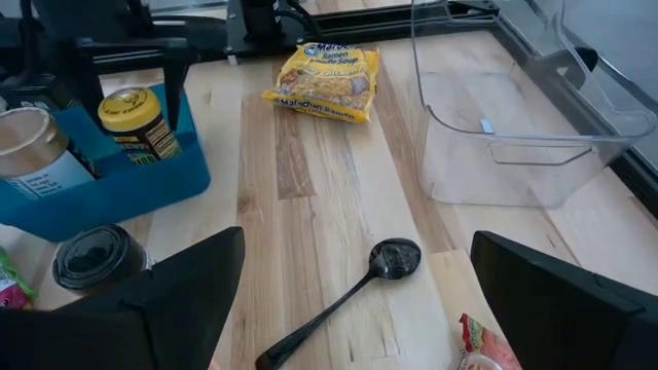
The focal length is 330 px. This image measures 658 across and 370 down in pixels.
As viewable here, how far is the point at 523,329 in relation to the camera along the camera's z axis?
0.272 feet

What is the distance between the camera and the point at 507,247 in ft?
0.295

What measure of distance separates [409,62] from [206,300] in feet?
1.626

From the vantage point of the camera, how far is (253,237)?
1.066 feet

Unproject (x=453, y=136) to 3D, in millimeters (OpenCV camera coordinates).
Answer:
(98, -40, 261)

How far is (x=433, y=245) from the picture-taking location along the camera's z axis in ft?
1.021

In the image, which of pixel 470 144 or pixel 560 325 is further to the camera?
pixel 470 144

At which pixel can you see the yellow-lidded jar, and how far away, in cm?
[133,113], 27.6 cm

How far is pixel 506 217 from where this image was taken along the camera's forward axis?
0.326 m

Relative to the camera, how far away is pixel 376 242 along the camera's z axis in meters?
0.316

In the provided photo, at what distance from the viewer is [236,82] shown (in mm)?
488

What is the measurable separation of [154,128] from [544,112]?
0.445 m

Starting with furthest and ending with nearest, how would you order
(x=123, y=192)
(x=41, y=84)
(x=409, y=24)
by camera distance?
(x=409, y=24), (x=41, y=84), (x=123, y=192)

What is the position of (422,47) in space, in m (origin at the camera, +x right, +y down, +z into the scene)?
(0.146, -0.218, 0.521)

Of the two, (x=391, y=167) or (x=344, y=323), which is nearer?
(x=344, y=323)

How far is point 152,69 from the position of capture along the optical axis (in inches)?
20.44

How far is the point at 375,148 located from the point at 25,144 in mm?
321

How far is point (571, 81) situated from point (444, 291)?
305mm
